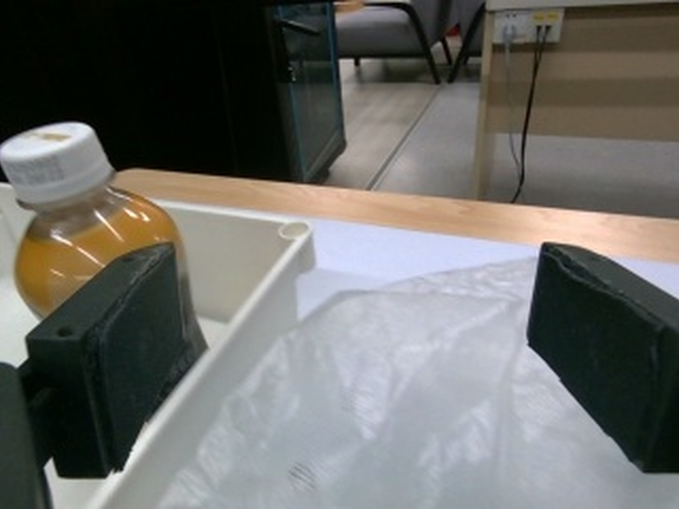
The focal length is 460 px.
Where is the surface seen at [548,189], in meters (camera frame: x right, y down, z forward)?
(0.815, -0.253, 1.811)

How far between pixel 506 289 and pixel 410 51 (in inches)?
121.01

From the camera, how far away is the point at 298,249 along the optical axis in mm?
239

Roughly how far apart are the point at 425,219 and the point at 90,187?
0.33 metres

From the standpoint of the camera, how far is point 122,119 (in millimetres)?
1377

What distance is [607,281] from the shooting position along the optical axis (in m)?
0.08

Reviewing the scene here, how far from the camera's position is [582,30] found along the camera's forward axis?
1198 mm

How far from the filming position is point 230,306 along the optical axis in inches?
12.13

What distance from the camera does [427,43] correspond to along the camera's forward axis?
306.7 cm

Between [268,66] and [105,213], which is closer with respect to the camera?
[105,213]

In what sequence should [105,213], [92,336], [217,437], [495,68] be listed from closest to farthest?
1. [92,336]
2. [105,213]
3. [217,437]
4. [495,68]

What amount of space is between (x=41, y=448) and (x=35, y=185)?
4.21 inches

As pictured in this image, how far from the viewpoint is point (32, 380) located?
0.216 ft

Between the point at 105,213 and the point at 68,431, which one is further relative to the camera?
the point at 105,213

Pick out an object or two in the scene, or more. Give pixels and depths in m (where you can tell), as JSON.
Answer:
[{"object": "tray", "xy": [272, 264]}, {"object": "bag", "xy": [412, 406]}, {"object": "bottle", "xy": [79, 225], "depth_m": 0.154}]

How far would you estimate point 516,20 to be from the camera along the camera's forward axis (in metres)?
1.24

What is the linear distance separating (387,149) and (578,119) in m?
1.06

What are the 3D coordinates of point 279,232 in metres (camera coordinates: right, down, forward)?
(-0.034, -0.012, 0.255)
